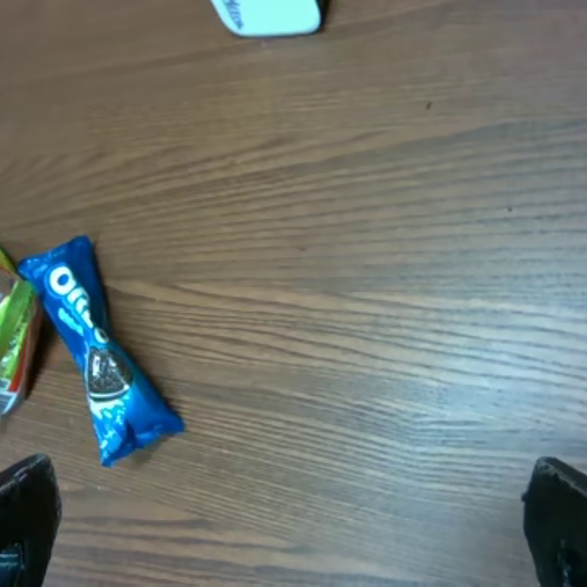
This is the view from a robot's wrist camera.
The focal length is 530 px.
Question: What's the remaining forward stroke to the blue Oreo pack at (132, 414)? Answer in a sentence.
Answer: Ignoring sideways offset, the blue Oreo pack at (132, 414) is ahead of the fingertips along the gripper's axis by 0.224 meters.

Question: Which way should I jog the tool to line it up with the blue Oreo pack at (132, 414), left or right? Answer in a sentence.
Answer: In the photo, the blue Oreo pack at (132, 414) is found to the left of the gripper.

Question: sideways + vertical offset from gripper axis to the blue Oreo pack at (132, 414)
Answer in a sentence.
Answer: In the tool frame, pointing the fingers straight at the blue Oreo pack at (132, 414) calls for a shift of 0.109 meters left and 0.158 meters down.

